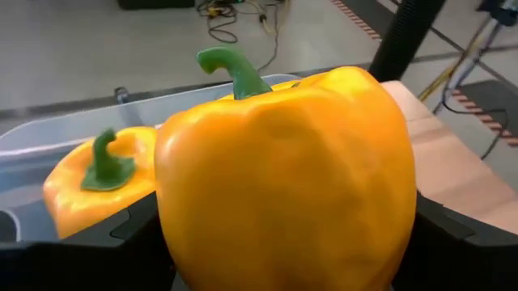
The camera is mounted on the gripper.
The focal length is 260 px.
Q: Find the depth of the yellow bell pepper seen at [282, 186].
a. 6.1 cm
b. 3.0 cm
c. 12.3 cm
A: a. 6.1 cm
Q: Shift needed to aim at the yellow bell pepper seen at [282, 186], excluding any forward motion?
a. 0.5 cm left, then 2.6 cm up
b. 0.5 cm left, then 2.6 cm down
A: a. 0.5 cm left, then 2.6 cm up
